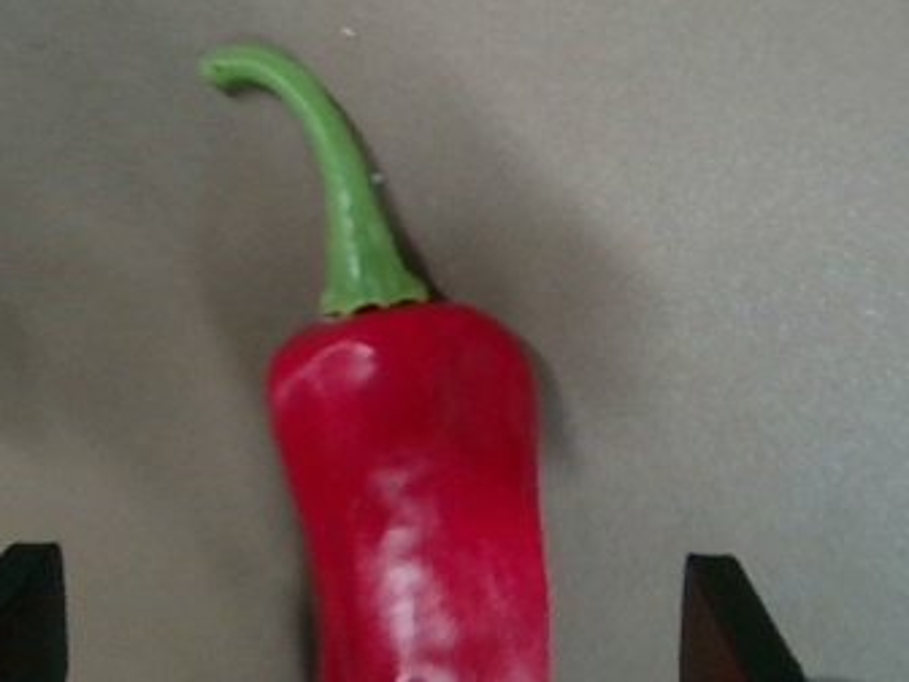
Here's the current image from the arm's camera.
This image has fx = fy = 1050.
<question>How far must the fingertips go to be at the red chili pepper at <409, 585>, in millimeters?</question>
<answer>11 mm</answer>
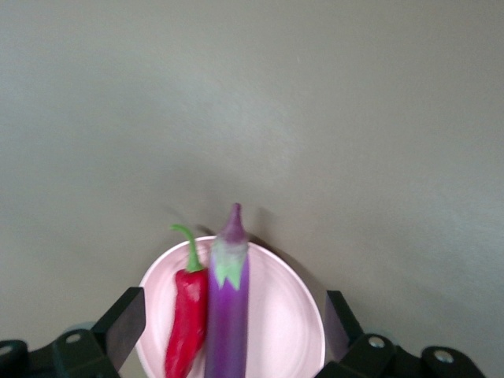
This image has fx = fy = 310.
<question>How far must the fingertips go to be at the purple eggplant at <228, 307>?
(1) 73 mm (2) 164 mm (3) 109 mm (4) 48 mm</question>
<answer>(3) 109 mm</answer>
